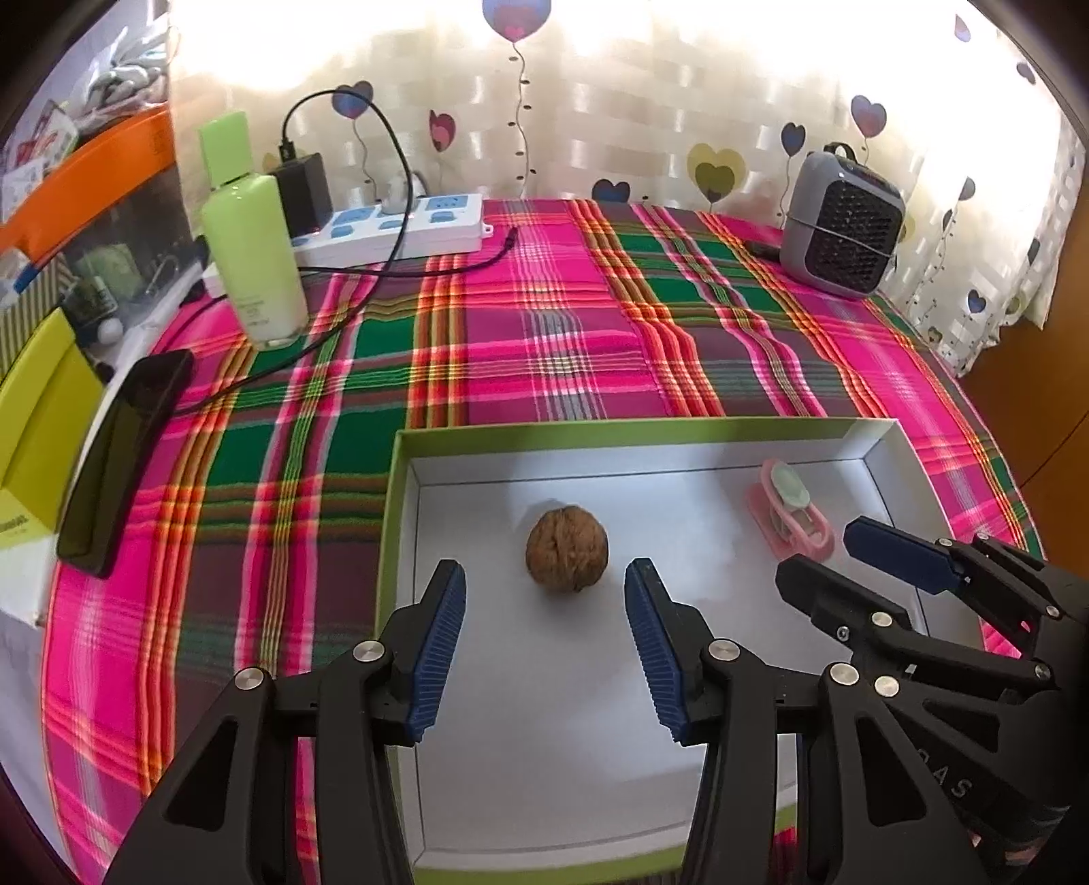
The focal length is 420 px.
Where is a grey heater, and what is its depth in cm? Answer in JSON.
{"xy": [841, 229], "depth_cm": 24.9}
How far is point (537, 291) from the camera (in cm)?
25.7
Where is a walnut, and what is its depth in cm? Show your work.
Location: (567, 550)
Endpoints: (566, 505), (566, 594)
Apparent span = 594 - 505 = 89 px
Real span ≈ 3.0 cm
Distance = focal length · real span / apparent span = 420 · 3.0 / 89 = 14.2 cm
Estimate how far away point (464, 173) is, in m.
0.353
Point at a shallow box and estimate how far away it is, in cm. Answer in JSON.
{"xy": [879, 446], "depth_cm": 17.6}
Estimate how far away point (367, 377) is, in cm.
20.5
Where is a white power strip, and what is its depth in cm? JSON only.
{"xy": [448, 234], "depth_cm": 27.2}
